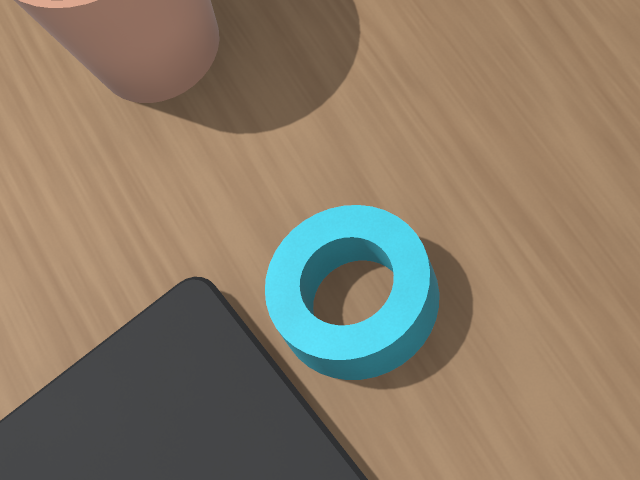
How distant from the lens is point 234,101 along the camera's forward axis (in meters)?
0.555

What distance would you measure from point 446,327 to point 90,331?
128mm

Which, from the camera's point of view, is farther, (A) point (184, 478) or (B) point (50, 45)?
(B) point (50, 45)

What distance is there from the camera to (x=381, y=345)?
1.568 feet

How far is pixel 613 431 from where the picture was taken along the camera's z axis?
0.467 meters

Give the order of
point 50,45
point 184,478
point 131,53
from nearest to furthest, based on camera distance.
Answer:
point 184,478, point 131,53, point 50,45

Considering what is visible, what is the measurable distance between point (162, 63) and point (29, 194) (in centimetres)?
7.4

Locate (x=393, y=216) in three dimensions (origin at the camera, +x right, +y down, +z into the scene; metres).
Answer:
(0.025, -0.008, 0.497)

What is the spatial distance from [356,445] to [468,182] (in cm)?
10.1

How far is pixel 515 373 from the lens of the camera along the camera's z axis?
48.3 centimetres

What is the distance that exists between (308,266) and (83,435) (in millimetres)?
95

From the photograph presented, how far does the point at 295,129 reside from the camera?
21.41 inches

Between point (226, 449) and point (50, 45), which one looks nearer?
point (226, 449)

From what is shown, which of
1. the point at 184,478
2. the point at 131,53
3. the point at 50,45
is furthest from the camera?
the point at 50,45

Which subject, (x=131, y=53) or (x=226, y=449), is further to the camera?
(x=131, y=53)

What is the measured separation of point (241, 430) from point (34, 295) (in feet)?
0.344

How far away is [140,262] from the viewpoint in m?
0.535

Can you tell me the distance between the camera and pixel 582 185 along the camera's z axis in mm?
507

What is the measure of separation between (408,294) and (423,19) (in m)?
0.121

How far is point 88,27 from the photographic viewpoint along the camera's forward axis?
0.503m

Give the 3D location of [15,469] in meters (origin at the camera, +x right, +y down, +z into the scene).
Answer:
(-0.102, 0.077, 0.498)

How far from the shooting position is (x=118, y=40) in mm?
514

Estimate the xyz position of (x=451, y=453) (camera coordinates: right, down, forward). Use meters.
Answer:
(0.042, 0.069, 0.477)
